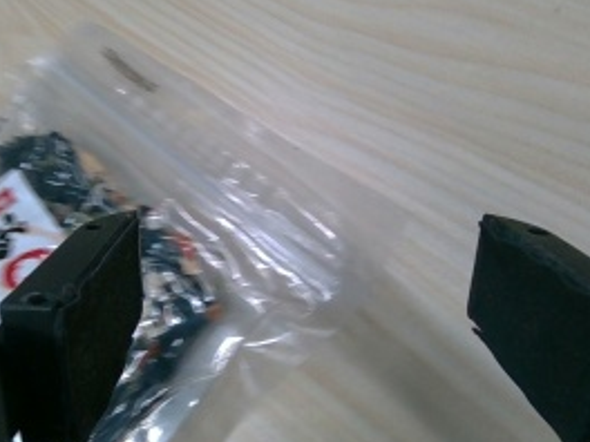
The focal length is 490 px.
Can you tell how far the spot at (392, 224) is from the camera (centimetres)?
16.9 cm
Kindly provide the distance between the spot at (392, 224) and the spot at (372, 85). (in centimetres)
5.8 cm
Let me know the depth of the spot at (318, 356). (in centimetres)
15.8 cm
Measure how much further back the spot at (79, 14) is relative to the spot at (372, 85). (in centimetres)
5.0 cm
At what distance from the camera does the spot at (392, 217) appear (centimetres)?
17.0 cm
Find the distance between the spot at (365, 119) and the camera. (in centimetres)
18.6 cm
